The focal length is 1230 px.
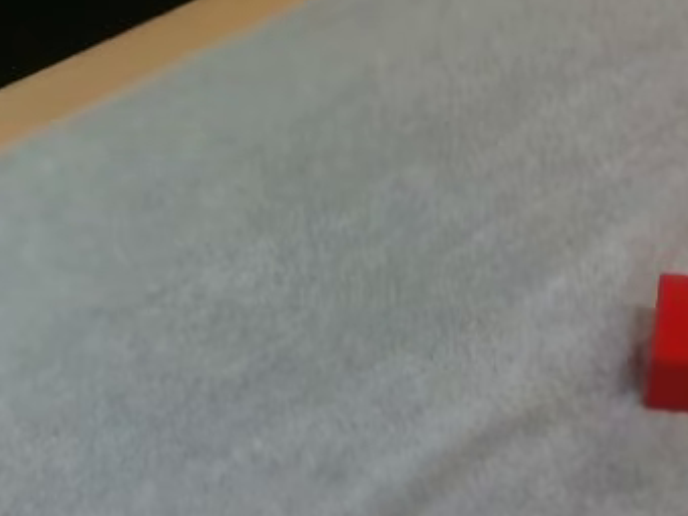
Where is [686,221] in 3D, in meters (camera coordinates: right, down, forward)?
(0.148, -0.015, 0.548)

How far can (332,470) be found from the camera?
49.4 centimetres

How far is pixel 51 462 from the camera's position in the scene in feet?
1.689

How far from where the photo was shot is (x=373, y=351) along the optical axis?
20.80 inches

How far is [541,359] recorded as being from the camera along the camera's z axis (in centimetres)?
51.4

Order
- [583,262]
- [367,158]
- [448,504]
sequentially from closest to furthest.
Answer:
[448,504] → [583,262] → [367,158]

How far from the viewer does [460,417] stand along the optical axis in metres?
0.501

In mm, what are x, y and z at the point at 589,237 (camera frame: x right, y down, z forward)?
(107, -9, 550)

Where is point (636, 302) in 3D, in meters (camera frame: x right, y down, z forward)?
(0.121, 0.019, 0.524)

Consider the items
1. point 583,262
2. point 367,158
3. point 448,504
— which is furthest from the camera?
point 367,158

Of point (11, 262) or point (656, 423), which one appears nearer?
point (656, 423)

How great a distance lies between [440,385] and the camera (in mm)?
512

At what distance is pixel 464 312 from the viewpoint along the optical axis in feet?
1.753

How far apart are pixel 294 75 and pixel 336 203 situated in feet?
0.315

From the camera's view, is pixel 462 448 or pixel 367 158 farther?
pixel 367 158

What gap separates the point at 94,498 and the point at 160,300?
0.103 meters

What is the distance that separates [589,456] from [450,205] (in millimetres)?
144

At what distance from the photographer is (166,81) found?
66.0cm

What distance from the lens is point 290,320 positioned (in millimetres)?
546

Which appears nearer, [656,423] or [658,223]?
[656,423]

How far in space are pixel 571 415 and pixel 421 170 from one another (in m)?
0.151

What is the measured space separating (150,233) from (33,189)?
77 mm

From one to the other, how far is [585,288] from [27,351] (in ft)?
0.821
